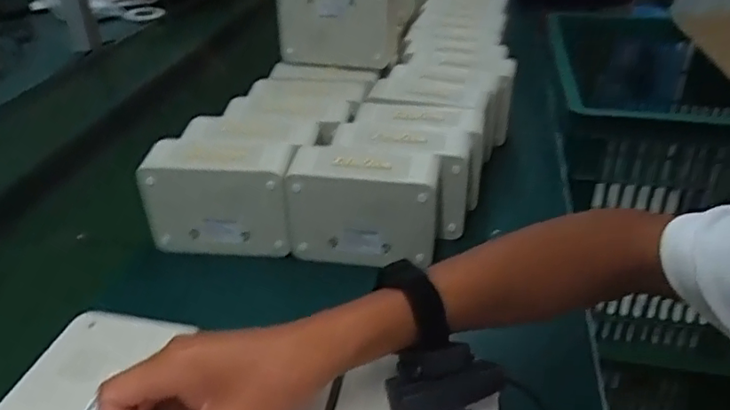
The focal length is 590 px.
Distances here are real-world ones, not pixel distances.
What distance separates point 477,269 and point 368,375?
0.102 meters

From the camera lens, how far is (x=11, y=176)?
3.568ft

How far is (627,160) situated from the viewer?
743mm

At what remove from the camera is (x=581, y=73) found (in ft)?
4.039

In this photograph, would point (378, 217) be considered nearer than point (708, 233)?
No

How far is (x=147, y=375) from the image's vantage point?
321mm

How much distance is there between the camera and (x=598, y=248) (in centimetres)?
41.4

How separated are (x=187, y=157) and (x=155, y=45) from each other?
32.78 inches

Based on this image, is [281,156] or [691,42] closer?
[281,156]

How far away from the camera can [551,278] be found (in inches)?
16.21

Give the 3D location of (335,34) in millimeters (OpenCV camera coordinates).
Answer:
(-36, -209, 723)

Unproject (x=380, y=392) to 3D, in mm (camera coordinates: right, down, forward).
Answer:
(10, 122, 386)

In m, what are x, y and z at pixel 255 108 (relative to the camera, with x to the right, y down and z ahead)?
(-0.118, -0.103, 0.635)

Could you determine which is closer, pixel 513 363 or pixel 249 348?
pixel 249 348

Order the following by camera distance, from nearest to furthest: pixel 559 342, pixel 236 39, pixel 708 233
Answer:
pixel 708 233 → pixel 559 342 → pixel 236 39

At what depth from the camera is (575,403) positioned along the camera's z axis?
0.387 m

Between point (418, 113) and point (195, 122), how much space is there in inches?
9.25

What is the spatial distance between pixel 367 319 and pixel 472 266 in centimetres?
8.7

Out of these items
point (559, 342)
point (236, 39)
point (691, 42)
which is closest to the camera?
point (559, 342)

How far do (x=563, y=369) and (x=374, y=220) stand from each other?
218mm

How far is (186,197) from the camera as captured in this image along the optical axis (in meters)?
0.557

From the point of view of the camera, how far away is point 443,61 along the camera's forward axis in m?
0.764

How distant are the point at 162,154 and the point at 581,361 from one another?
40.1 cm
